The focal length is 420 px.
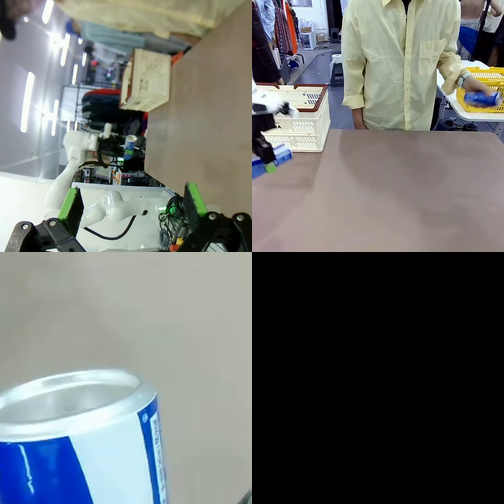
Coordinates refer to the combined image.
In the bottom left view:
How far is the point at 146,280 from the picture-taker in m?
0.260

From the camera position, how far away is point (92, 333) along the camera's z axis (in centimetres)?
25.9

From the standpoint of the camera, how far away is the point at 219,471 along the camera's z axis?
30.5 cm

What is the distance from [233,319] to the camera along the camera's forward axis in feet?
0.913

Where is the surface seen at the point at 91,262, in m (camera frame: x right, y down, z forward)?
(-0.020, -0.070, 0.250)

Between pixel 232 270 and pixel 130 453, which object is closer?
pixel 130 453

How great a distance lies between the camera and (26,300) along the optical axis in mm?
242

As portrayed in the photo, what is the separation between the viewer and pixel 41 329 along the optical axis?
249 millimetres

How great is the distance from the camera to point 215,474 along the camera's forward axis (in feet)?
0.997

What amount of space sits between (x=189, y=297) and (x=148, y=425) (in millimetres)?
182

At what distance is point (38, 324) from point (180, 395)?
104 mm

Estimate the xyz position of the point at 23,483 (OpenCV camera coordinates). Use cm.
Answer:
(-2.4, 2.4, 9.4)

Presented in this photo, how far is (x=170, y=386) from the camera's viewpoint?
0.279 metres

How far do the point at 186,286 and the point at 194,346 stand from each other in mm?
39

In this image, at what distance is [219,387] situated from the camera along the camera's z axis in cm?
28.8

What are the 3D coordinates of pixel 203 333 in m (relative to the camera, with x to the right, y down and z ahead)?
(0.051, -0.030, 0.276)

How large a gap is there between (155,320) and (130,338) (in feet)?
0.067

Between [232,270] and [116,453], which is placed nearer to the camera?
[116,453]

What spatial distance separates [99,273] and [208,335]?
0.268 ft

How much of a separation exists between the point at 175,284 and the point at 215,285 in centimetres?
2.7
